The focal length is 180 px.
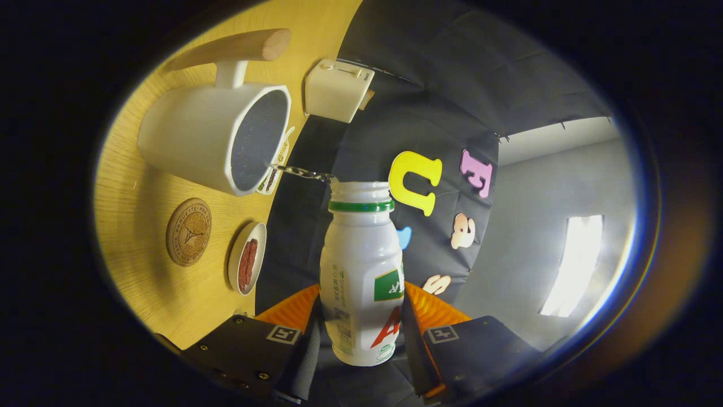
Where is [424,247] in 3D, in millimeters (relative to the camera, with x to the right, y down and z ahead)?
(280, 198, 831)

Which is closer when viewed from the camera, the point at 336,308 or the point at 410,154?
the point at 336,308

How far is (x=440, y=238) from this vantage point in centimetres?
85.7

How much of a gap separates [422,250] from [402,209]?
24.9cm

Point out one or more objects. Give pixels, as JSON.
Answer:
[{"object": "cork coaster", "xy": [188, 232]}, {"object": "cup", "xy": [217, 135]}, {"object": "bench", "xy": [141, 186]}]

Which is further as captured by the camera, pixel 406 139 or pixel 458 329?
pixel 406 139

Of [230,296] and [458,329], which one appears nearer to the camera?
[458,329]

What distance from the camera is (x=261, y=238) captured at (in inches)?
15.91

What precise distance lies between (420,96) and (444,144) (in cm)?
30.9

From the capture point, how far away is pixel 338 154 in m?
0.69

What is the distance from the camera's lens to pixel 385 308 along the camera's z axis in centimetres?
9.4

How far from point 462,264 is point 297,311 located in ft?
3.53

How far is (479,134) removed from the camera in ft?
2.91

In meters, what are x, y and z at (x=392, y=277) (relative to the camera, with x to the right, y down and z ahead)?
(0.015, 0.042, 0.095)

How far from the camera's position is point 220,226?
0.21m

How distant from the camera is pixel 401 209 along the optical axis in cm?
78.2

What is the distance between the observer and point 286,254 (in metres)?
0.67

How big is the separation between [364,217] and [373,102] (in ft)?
2.62
